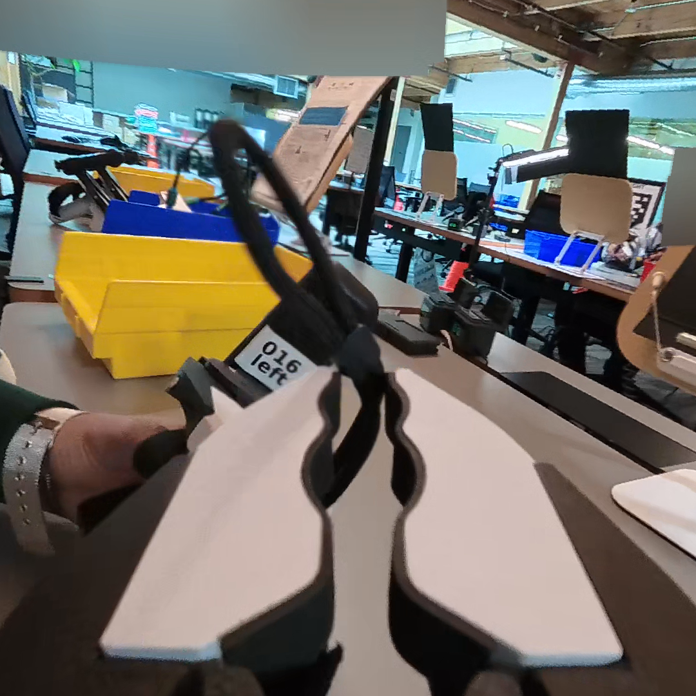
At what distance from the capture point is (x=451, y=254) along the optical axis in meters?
2.811

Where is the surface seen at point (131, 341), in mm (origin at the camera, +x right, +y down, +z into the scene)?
(-207, -2, 511)

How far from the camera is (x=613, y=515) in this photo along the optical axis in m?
0.429

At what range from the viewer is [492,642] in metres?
0.061

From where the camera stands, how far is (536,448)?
0.528 meters

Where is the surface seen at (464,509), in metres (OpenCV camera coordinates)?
(0.020, 0.027, 0.083)

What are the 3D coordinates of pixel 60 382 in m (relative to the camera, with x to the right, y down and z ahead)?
(-0.269, 0.037, 0.499)

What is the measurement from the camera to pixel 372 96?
129.2 cm

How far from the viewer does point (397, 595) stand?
0.071 metres

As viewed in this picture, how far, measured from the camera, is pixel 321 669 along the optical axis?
24.6 centimetres

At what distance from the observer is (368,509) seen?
15.12 inches

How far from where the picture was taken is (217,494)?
0.282ft
